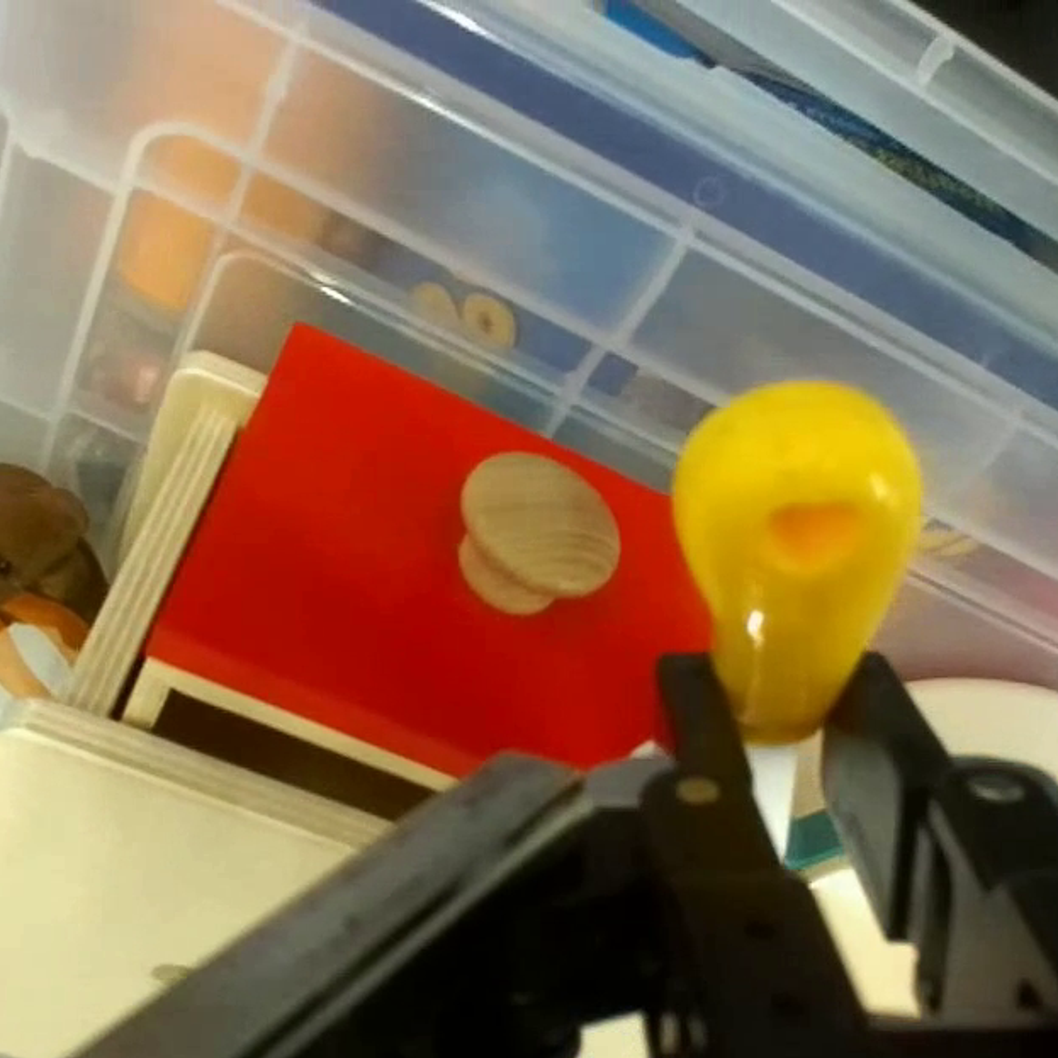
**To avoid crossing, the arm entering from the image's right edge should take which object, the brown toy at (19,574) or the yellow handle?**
The yellow handle.

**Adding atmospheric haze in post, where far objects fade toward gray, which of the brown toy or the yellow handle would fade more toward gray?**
The brown toy.

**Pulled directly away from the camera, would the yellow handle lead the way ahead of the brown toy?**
No.

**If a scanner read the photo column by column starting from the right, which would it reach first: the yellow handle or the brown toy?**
The yellow handle.

